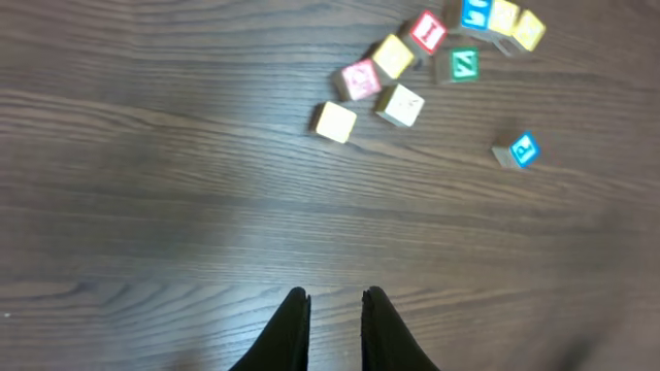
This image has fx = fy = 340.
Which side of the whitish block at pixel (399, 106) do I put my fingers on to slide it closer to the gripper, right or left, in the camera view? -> right
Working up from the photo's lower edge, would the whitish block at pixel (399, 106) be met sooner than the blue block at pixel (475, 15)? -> yes
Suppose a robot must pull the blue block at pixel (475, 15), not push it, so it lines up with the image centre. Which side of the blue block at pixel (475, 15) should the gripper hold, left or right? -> left
